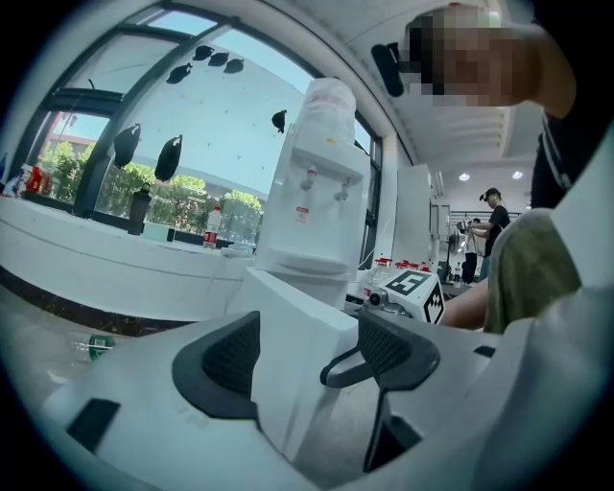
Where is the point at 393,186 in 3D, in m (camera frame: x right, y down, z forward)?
(1.166, -0.795, 1.751)

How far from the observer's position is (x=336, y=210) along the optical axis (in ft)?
1.44

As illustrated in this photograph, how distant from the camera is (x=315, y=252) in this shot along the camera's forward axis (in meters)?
0.41

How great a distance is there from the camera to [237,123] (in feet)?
2.54

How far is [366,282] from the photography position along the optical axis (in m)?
1.15

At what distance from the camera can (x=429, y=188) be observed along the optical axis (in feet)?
4.63

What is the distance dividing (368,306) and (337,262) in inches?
6.99

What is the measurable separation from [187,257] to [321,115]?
2.414 ft

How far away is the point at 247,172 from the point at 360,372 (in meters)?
1.09

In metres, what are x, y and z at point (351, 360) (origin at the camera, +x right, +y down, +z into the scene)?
(0.041, 0.112, 0.115)

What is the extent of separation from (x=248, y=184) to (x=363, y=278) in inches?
45.68

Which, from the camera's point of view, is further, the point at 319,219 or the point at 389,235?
the point at 389,235

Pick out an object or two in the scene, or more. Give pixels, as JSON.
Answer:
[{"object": "door", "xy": [302, 337]}]

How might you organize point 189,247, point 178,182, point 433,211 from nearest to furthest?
1. point 189,247
2. point 178,182
3. point 433,211

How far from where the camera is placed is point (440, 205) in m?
1.46

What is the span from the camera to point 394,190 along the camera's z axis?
5.700 ft

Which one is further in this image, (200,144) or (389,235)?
(389,235)

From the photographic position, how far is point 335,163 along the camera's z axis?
401mm
